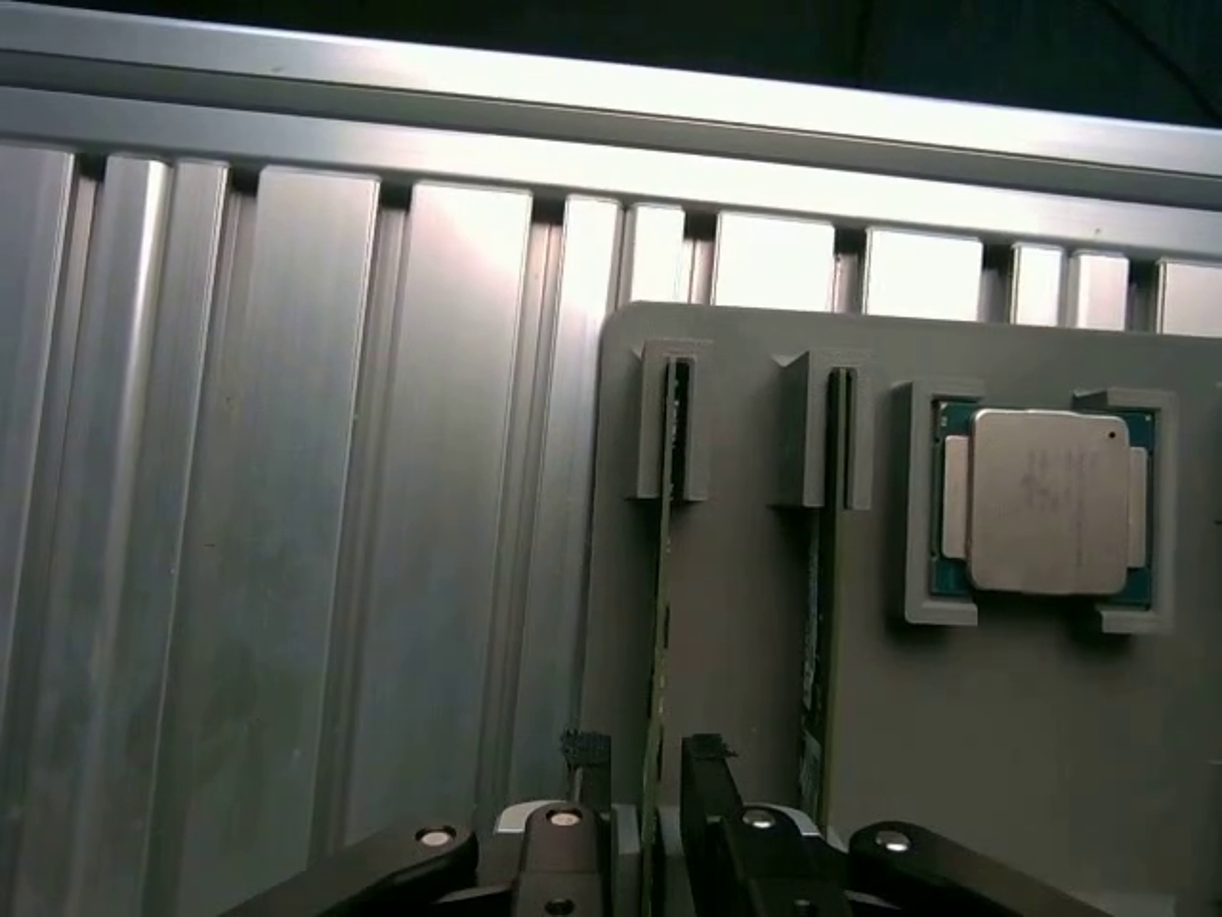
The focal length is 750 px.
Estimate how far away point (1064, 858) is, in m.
0.183
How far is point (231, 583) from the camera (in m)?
0.186
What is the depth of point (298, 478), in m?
0.188
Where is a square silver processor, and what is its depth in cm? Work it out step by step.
Pixel: (1051, 469)
Opposite edges: (1046, 595), (1052, 411)
Apparent size = sqrt((1052 - 1046)^2 + (595 - 411)^2) = 184 px
Actual size ≈ 4.3 cm
Depth = focal length * actual size / apparent size = 750 * 4.3 / 184 = 17.5 cm
